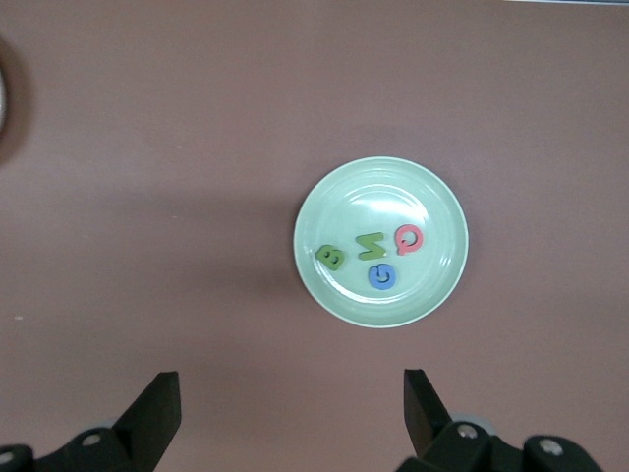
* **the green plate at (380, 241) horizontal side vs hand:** Right
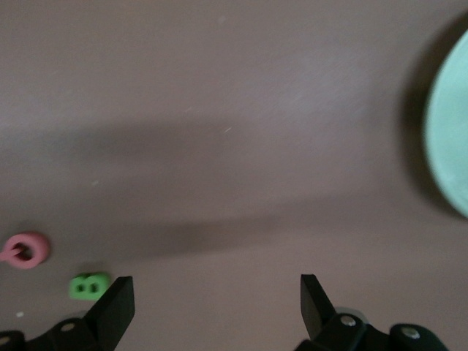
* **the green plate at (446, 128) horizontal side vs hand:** Right
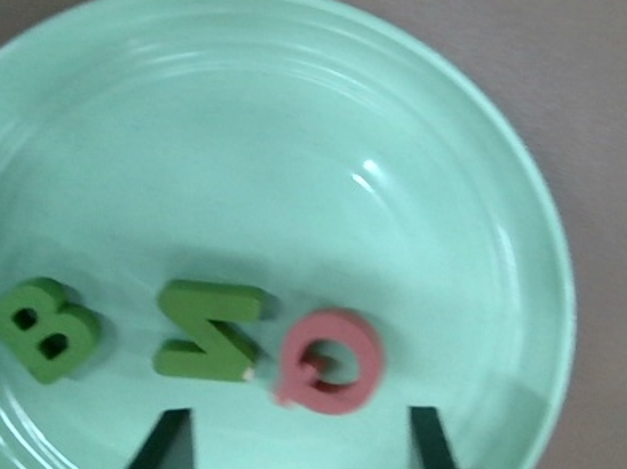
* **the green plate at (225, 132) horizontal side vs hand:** Left
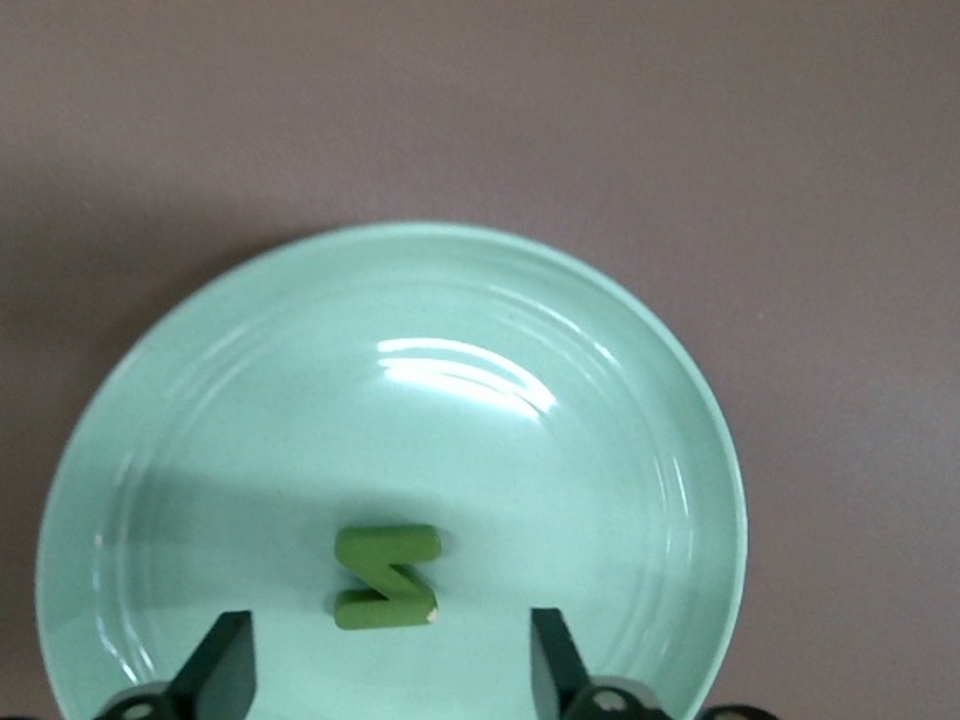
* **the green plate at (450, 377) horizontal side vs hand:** Right
